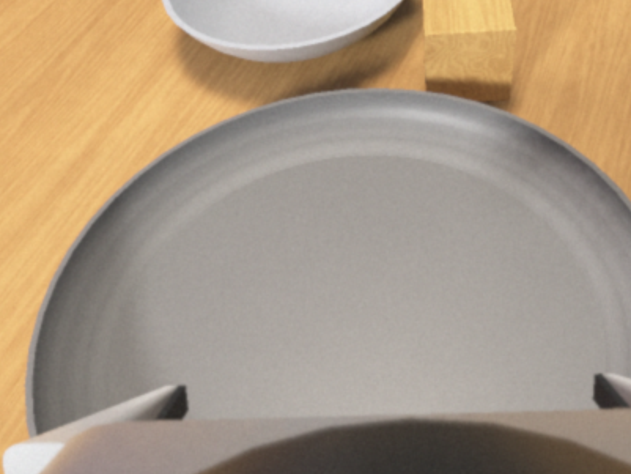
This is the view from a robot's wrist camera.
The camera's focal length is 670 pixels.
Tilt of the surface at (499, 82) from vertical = 0 degrees
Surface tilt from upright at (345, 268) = 90 degrees
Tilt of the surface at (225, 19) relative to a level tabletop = 24 degrees
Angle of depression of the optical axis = 50 degrees
